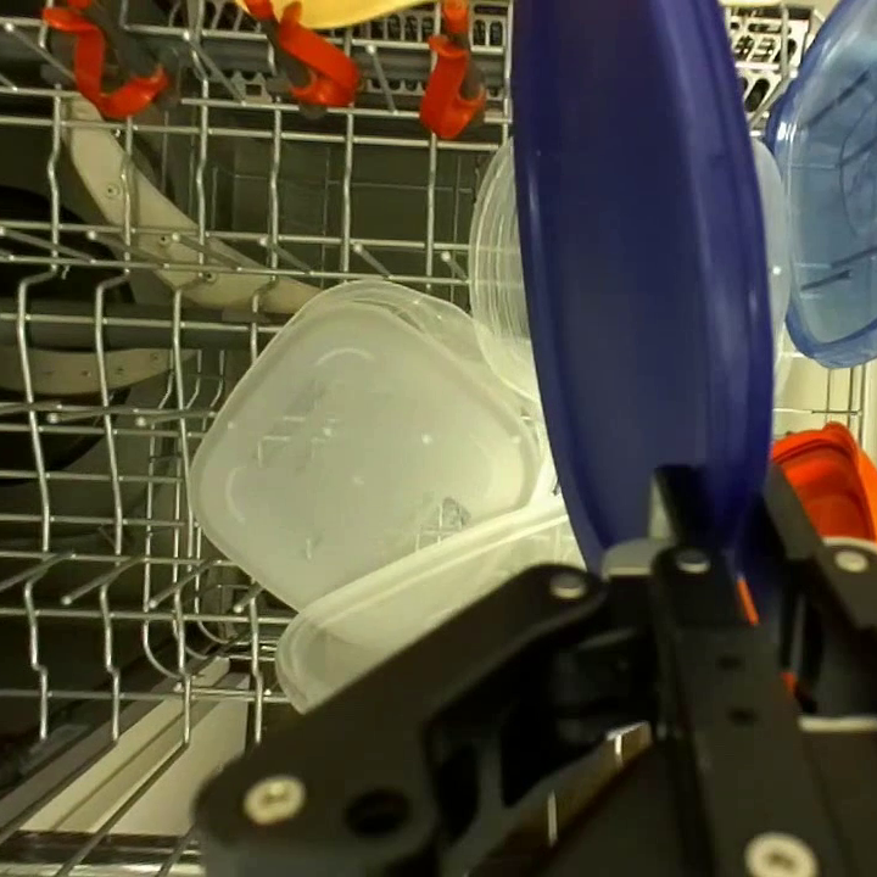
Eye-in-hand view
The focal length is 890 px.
Prompt: I'd like to know the width of the bright white-looking container @ (372, 448). Answer in inches. Round it.
Response: about 6in

Prompt: Give the depth of the bright white-looking container @ (372, 448) relative to the camera. Answer in inches. Round it.
Response: about 16in

